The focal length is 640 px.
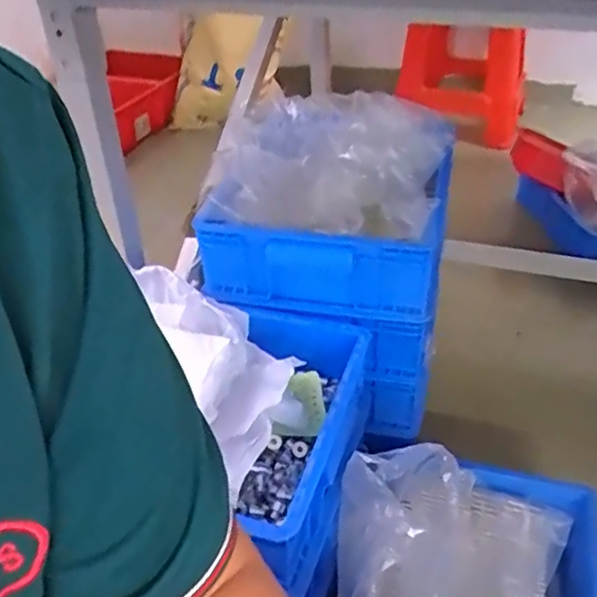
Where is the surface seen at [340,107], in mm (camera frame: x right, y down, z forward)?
(67, -303, 1013)

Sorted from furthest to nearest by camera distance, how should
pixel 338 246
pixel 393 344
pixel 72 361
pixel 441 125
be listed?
pixel 441 125 → pixel 393 344 → pixel 338 246 → pixel 72 361

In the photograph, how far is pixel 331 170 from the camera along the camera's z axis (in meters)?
0.861

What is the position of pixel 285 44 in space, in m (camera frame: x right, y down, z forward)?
(-0.036, -0.674, 1.694)

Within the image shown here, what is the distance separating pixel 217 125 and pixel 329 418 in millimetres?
1358

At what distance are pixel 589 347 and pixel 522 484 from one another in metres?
0.493

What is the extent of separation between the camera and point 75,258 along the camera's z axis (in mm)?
206

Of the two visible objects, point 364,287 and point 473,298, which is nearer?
point 364,287

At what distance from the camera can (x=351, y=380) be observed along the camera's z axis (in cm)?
70.0

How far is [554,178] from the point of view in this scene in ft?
4.772

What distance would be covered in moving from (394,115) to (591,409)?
0.716 meters

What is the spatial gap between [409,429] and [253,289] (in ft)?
0.989

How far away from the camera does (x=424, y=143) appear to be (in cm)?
86.7

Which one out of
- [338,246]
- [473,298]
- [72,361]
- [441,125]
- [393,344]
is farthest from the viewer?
[473,298]

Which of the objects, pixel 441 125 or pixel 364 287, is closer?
pixel 364 287

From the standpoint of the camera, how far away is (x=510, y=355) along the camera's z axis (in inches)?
48.75

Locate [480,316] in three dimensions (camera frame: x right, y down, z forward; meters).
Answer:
(0.349, 0.035, 1.222)

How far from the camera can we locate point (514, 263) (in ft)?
4.019

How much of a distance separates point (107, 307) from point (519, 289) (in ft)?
3.617

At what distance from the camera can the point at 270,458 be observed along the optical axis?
0.683 m

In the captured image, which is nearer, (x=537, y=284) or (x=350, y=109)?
(x=350, y=109)

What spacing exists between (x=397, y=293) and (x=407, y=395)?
0.537 feet

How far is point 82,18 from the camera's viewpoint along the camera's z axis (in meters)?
0.652
